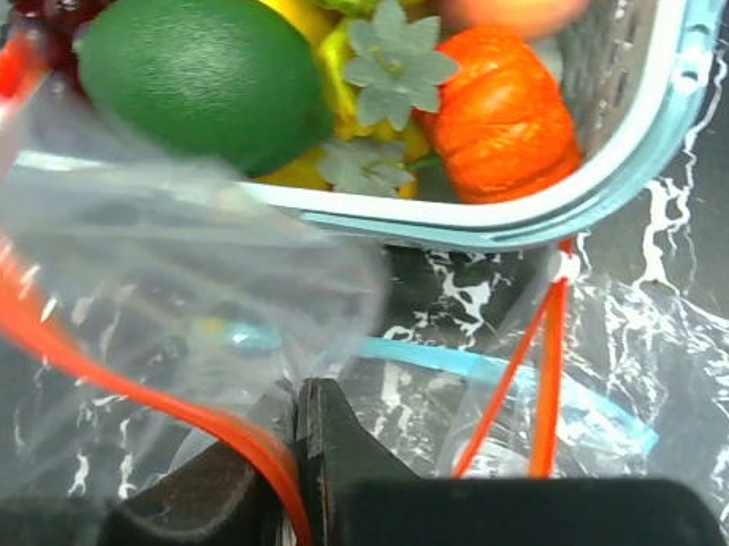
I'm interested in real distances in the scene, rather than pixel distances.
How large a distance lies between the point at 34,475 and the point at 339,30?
0.35 metres

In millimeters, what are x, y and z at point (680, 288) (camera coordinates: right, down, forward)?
(173, 9, 349)

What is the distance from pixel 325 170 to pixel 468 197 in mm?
59

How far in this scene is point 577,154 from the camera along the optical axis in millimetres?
254

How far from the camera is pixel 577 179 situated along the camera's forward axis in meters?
0.20

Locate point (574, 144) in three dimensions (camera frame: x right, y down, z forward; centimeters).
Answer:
(8.3, -5.0, 25.5)

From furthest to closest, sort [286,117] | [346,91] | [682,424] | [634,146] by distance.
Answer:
[682,424] → [346,91] → [286,117] → [634,146]

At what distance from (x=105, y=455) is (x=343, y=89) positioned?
28.9 cm

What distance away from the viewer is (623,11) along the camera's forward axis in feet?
0.81

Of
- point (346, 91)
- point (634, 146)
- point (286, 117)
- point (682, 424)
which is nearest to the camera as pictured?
point (634, 146)

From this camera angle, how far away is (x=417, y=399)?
36.5cm

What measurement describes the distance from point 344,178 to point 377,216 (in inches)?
2.09

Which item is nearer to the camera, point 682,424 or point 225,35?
point 225,35

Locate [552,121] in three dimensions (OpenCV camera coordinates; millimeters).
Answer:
(71, -57, 244)

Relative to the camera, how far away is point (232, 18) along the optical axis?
0.21m

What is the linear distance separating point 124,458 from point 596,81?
1.118 feet

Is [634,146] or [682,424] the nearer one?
[634,146]

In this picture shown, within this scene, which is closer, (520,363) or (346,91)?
(346,91)

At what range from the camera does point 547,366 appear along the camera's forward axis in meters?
0.35

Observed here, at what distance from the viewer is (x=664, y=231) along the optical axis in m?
0.35

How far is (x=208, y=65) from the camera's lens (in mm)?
204

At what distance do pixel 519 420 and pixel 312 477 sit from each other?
0.28m

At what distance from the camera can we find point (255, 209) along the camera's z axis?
22.4 centimetres
